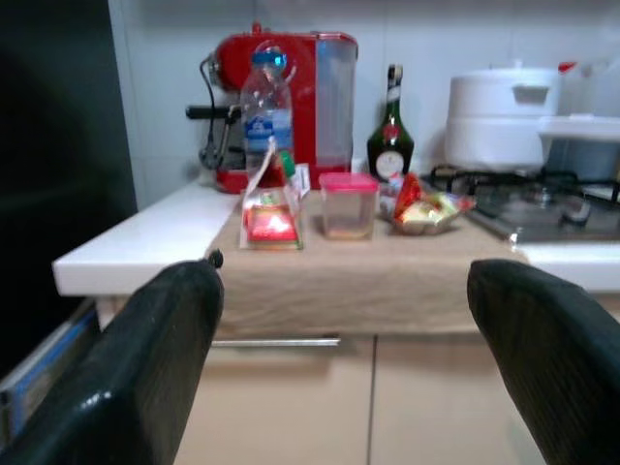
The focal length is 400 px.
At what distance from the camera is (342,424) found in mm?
473

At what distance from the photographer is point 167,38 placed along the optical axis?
0.826 metres

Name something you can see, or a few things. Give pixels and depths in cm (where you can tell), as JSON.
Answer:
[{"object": "green cap", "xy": [287, 163], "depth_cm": 41.6}, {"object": "pink lid", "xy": [349, 181]}, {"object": "white pot", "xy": [499, 122], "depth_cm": 66.4}, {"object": "dark green glass bottle", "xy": [392, 131]}, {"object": "red coffee machine", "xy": [304, 107], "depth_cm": 66.5}, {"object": "blue cap", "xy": [268, 59], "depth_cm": 46.8}]

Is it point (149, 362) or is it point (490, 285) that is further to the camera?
point (490, 285)

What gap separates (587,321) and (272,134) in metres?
0.432

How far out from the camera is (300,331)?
407mm

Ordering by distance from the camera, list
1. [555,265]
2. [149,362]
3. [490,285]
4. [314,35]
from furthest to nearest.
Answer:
[314,35] → [555,265] → [490,285] → [149,362]

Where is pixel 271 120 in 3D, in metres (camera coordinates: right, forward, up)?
(-0.047, 0.464, 0.130)

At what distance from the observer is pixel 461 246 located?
1.418ft

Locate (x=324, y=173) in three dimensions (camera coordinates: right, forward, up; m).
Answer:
(0.021, 0.699, 0.102)

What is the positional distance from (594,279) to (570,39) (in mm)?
714

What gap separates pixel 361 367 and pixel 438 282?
0.138m

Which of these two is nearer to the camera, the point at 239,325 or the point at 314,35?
the point at 239,325

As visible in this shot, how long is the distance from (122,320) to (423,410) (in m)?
0.478

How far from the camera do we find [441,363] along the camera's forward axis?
448 mm

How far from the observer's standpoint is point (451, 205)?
45.9cm

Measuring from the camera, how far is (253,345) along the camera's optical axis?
41.2 cm

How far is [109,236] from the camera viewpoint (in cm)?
46.4
